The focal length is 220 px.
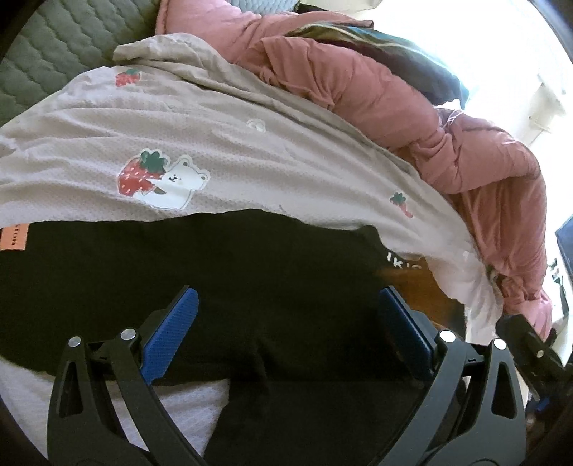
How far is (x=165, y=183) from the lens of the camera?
0.648 ft

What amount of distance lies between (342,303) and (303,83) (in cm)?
39.0

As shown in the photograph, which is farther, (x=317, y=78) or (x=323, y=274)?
(x=317, y=78)

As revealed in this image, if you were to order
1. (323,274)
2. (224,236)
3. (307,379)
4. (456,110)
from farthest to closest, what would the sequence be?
1. (456,110)
2. (323,274)
3. (224,236)
4. (307,379)

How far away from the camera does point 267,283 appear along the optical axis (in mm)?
183

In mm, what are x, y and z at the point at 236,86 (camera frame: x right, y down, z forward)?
(-97, -276, 361)

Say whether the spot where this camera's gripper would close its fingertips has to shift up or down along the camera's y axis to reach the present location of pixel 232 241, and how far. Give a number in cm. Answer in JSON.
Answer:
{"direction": "up", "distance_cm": 2.4}

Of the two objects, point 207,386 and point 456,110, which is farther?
point 456,110

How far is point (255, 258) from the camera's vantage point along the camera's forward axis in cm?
19.1

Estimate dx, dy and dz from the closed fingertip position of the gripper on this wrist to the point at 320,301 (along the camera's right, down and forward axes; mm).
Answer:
(31, 31, 58)

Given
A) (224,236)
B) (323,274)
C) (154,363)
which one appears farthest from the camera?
(323,274)

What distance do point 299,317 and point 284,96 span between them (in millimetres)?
390

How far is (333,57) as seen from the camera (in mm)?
332

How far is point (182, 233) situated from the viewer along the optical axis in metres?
0.175

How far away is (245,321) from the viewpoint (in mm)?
158

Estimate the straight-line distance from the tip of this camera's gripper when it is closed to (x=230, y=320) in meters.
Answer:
0.058

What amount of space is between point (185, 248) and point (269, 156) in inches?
6.98

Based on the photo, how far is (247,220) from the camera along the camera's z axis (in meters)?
0.206

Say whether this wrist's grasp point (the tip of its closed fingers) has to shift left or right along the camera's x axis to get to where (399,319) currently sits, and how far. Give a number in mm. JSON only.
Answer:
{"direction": "right", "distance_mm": 51}

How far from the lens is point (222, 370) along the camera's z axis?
125 mm

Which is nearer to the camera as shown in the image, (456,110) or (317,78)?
(317,78)

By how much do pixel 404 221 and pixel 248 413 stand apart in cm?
37.7

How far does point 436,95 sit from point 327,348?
2.172ft

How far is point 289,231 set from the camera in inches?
8.82

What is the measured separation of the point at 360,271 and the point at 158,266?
0.208 metres

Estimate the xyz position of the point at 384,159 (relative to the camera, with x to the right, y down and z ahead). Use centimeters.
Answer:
(21.8, -15.3, 44.1)

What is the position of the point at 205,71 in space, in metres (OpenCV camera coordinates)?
(-0.158, -0.308, 0.332)
